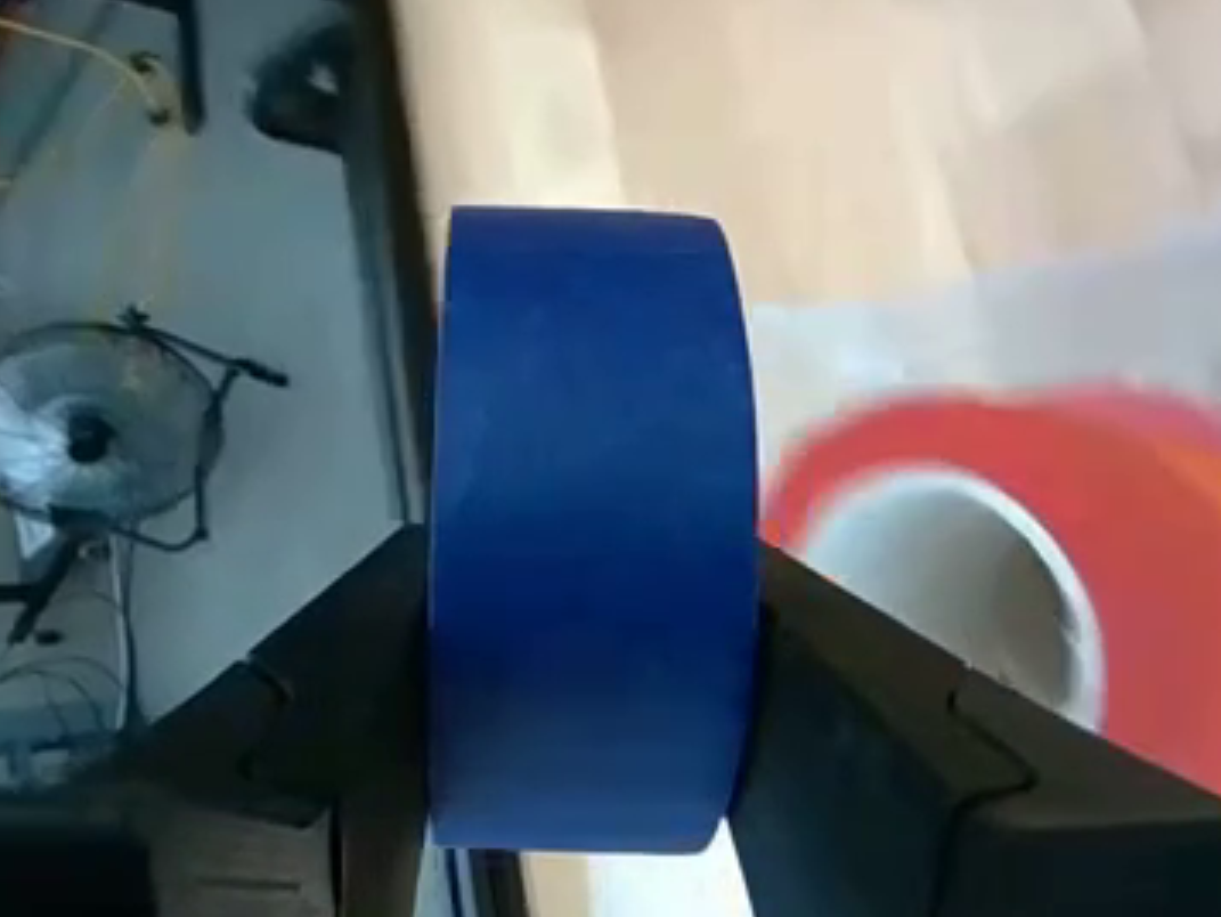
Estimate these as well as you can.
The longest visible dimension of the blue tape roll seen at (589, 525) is 5.6 cm.
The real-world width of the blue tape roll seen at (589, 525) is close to 2.4 cm.
